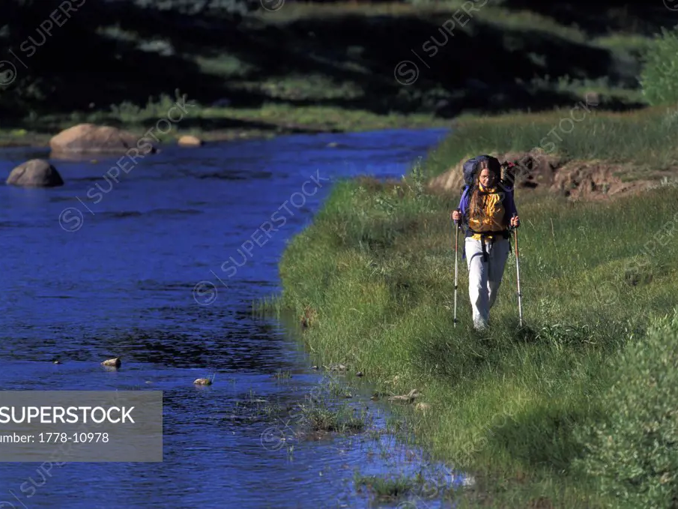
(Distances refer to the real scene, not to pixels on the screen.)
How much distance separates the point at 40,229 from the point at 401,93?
39078 millimetres

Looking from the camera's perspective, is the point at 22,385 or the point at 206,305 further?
the point at 206,305

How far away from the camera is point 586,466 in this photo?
10.0 metres

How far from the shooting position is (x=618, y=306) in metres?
14.7

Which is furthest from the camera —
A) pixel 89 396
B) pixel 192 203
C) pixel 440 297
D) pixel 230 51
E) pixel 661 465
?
pixel 230 51

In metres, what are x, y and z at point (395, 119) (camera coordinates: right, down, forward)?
(2.21, -5.24, 56.39)

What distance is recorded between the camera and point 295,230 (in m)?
26.8

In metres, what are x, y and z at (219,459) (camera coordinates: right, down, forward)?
(-0.96, 1.64, 11.65)

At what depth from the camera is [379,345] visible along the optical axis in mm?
14957

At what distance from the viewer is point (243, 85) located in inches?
2474

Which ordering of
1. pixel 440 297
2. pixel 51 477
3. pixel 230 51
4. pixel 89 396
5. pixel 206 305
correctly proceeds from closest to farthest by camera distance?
pixel 51 477 → pixel 89 396 → pixel 440 297 → pixel 206 305 → pixel 230 51

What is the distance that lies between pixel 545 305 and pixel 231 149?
100ft

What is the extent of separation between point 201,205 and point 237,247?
664 centimetres

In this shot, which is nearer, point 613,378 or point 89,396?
point 613,378

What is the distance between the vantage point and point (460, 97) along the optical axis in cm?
6517

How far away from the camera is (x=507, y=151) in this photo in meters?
25.9

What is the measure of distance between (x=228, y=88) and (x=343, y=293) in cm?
4504

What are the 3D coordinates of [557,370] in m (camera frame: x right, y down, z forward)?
(1.85, 0.99, 12.33)

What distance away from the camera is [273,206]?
99.8 feet

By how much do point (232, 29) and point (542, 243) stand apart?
55.9 meters

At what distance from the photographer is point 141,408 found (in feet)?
44.1

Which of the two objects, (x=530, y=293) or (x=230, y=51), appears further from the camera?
(x=230, y=51)

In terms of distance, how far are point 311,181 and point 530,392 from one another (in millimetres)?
23190
